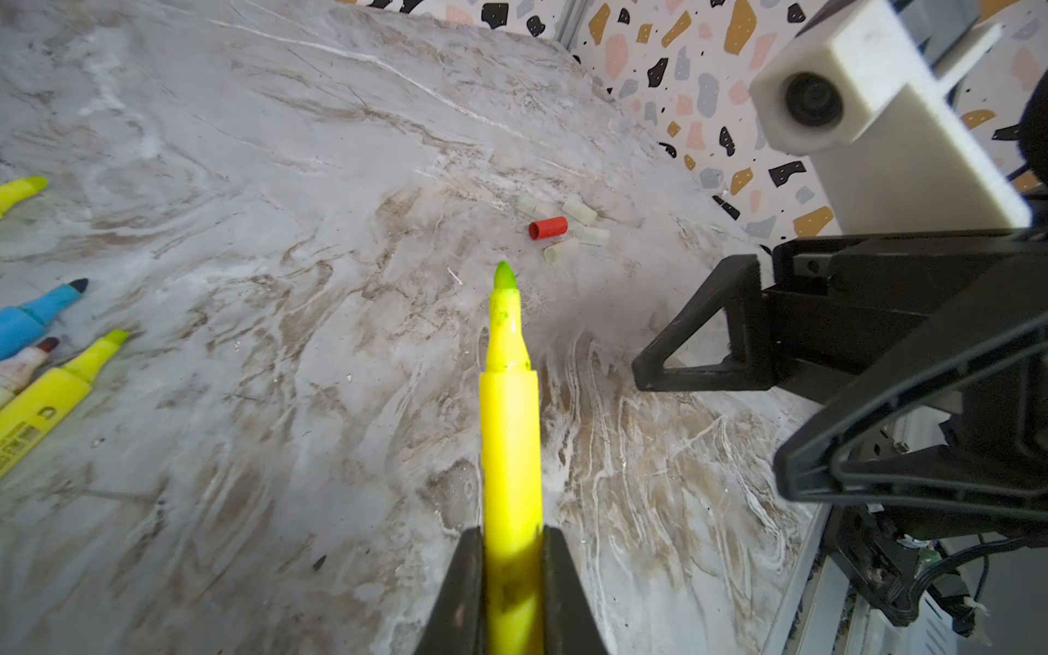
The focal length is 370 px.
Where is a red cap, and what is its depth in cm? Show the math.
Pixel: (547, 228)
Edges: (528, 232), (567, 224)
Apparent size = √((567 − 528)² + (232 − 224)²) = 40 px
Real size ≈ 4.0 cm
Depth = focal length × real size / apparent size = 370 × 4.0 / 40 = 37.0 cm
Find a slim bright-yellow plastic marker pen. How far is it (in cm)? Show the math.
Pixel: (511, 456)
Edges: (482, 459), (540, 457)
Apparent size = √((540 − 482)² + (459 − 457)²) = 58 px
Real size ≈ 1.4 cm
Depth = focal length × real size / apparent size = 370 × 1.4 / 58 = 8.9 cm
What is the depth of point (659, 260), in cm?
41.7
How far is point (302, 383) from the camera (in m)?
0.20
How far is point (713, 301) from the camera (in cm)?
17.6
